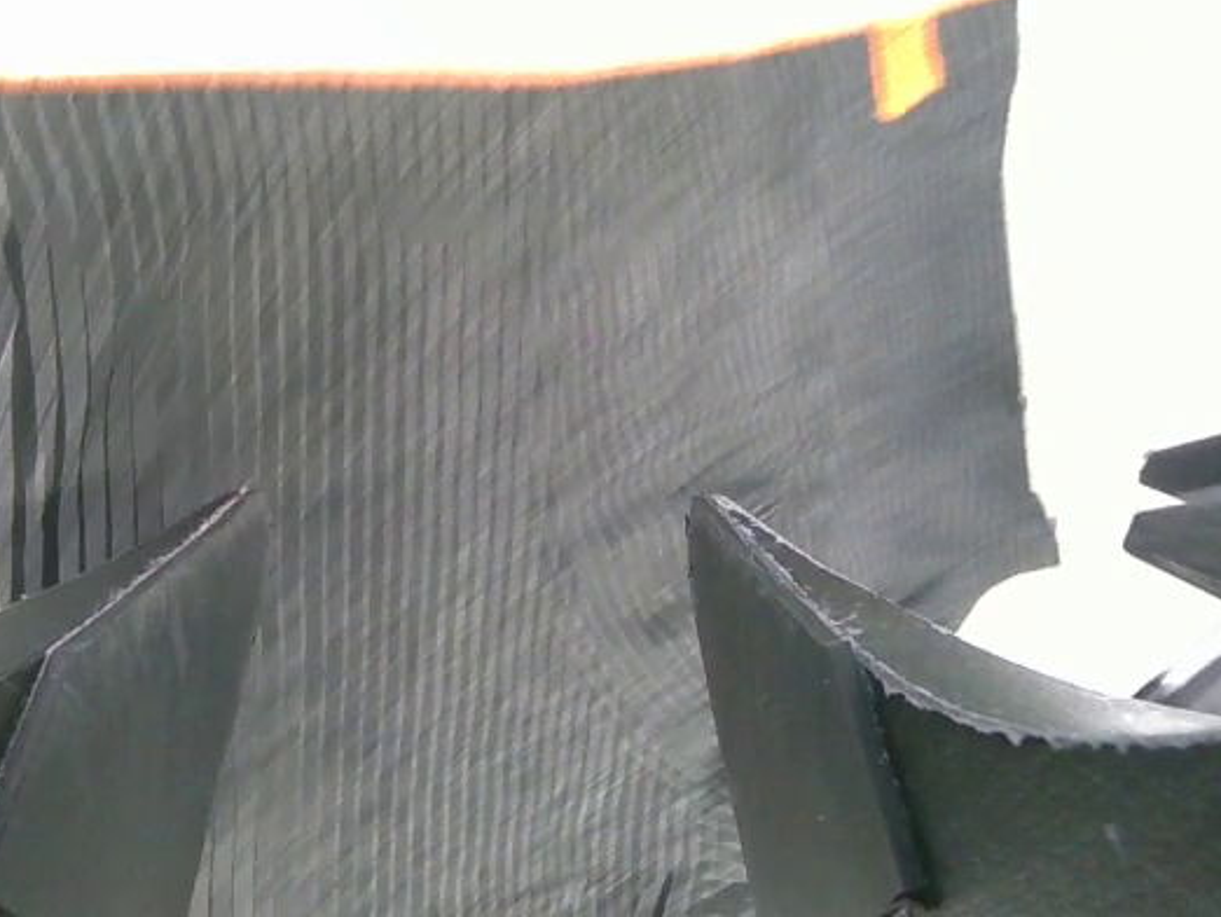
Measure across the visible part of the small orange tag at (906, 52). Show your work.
Real size: about 2.8 cm
Opposite edges: (903, 21), (912, 108)
Size in pixels = sqrt((912 - 903)^2 + (108 - 21)^2) = 87 px
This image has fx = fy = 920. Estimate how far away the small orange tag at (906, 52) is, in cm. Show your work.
Depth = focal length * real size / size in pixels = 920 * 2.8 / 87 = 29.6 cm
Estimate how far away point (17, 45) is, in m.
0.166
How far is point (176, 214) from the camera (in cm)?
18.4
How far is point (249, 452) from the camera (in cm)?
19.9
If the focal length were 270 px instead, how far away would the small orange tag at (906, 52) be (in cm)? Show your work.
Depth = focal length * real size / size in pixels = 270 * 2.8 / 87 = 8.7 cm
